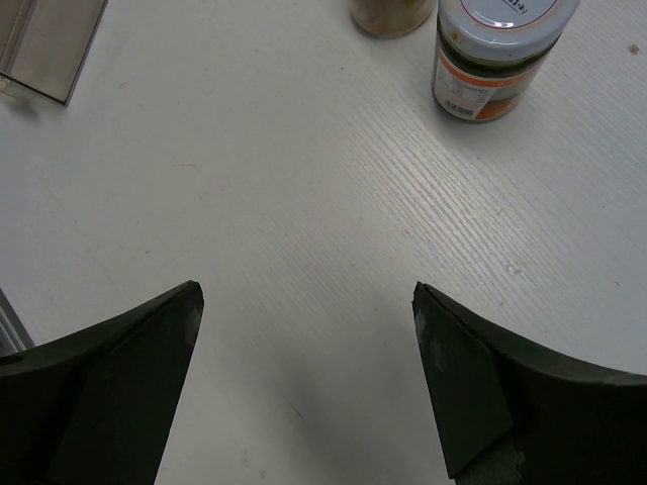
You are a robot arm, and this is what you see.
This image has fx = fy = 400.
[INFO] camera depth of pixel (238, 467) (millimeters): 289
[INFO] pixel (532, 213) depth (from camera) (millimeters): 255
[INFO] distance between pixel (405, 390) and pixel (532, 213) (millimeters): 143
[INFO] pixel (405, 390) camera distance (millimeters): 266
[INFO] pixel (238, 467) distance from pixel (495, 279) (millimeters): 227
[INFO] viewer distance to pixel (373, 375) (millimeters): 271
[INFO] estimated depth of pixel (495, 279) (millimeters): 257
